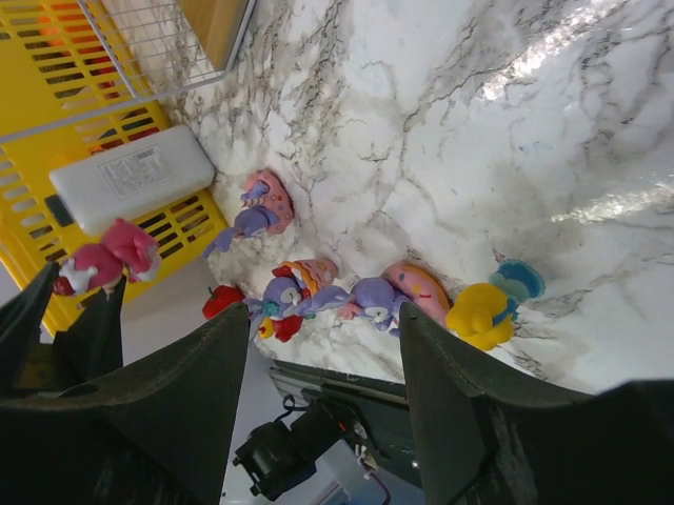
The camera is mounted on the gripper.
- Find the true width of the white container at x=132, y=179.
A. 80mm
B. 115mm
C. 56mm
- A
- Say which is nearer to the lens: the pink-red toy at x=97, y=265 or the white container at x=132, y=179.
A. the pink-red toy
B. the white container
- A
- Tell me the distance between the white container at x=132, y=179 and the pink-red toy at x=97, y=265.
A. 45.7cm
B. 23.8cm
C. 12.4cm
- B
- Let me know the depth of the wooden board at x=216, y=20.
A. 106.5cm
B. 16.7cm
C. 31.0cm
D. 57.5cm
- C
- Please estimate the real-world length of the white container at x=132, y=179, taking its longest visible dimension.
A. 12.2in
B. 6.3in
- B
